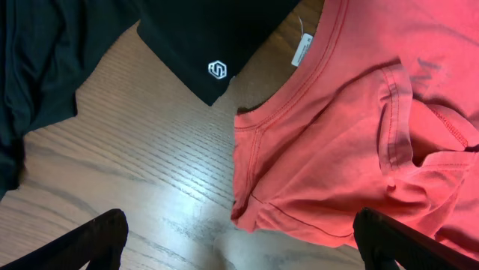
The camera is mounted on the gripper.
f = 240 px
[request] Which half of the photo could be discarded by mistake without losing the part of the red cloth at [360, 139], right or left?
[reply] Left.
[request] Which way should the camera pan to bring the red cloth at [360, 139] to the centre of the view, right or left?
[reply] Right.
